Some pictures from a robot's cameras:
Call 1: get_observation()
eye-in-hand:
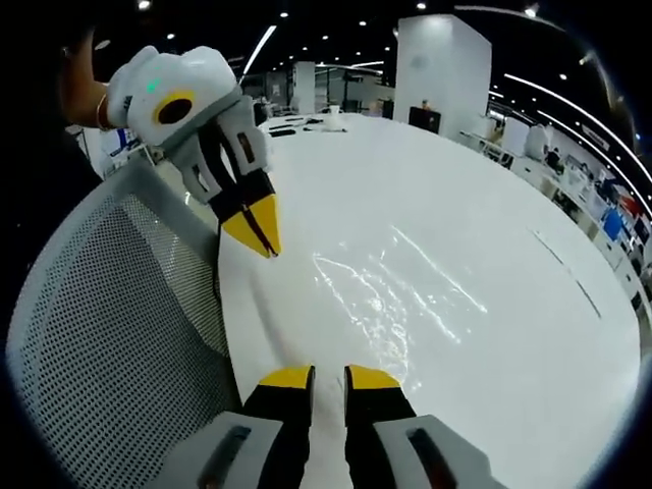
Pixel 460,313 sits 19.0 cm from the camera.
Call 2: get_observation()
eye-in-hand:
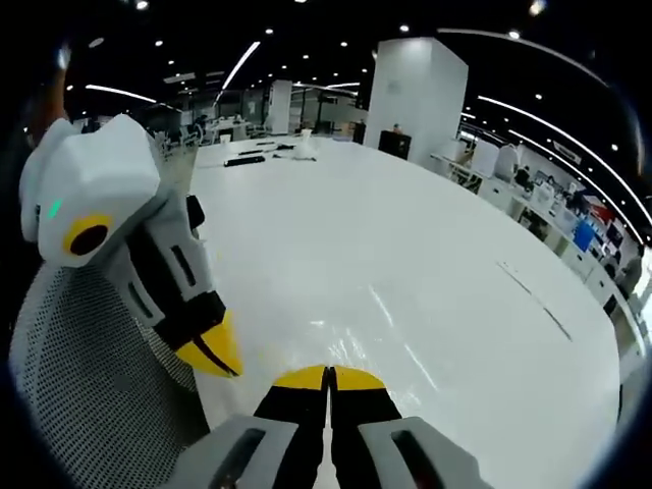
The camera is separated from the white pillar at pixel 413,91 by 179.1 cm.
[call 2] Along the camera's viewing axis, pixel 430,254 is 37.6 cm out.
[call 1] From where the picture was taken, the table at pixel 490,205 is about 38.1 cm away.
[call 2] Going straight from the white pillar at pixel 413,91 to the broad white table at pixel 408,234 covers 250.4 cm.
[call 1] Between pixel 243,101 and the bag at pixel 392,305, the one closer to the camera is pixel 243,101.
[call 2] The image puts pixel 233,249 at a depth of 31.7 cm.
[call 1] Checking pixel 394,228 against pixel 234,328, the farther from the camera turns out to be pixel 394,228.
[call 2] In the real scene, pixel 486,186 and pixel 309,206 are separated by 212.3 cm, point to point.
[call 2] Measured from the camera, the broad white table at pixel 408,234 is 42.2 cm away.
